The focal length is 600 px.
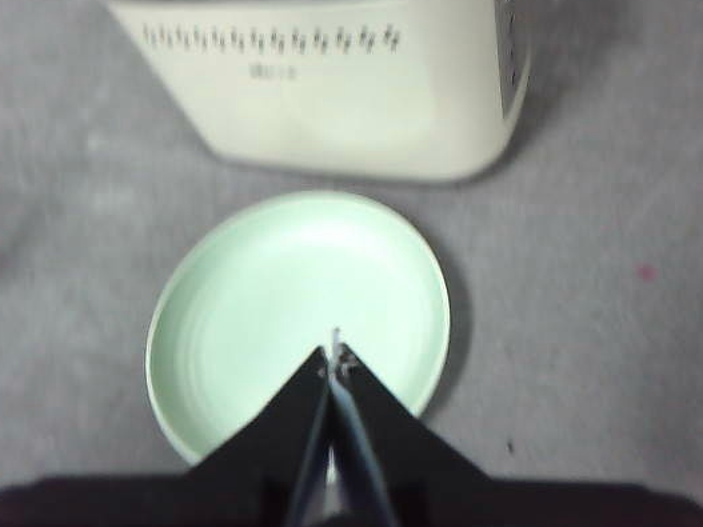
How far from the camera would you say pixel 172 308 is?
1.363 feet

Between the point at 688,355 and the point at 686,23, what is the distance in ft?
0.863

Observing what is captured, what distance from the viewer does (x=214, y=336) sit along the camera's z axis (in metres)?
0.415

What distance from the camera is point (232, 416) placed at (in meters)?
0.384

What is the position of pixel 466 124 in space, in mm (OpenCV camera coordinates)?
(70, -85, 370)

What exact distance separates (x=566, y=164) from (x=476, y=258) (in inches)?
3.67

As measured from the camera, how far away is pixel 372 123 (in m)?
0.378

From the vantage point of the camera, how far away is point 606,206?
395 mm

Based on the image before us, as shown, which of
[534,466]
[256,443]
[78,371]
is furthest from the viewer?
[78,371]

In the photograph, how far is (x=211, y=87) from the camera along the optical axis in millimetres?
396

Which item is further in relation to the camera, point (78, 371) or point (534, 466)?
point (78, 371)

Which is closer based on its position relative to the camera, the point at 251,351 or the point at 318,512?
the point at 318,512

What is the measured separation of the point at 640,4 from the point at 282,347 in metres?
0.381

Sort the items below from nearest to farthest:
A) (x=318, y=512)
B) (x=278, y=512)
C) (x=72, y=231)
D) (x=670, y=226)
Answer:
1. (x=278, y=512)
2. (x=318, y=512)
3. (x=670, y=226)
4. (x=72, y=231)

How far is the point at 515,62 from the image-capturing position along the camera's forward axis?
386 mm

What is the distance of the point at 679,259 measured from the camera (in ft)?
1.202

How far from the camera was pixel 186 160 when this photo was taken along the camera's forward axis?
51.6cm

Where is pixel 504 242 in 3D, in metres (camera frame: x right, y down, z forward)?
(0.101, -0.014, 0.401)

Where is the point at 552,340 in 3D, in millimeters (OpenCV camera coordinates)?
(119, 46, 362)

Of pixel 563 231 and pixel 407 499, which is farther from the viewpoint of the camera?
pixel 563 231

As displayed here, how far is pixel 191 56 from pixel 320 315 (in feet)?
0.612

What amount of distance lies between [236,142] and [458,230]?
0.180 m

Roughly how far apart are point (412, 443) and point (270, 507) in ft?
0.107
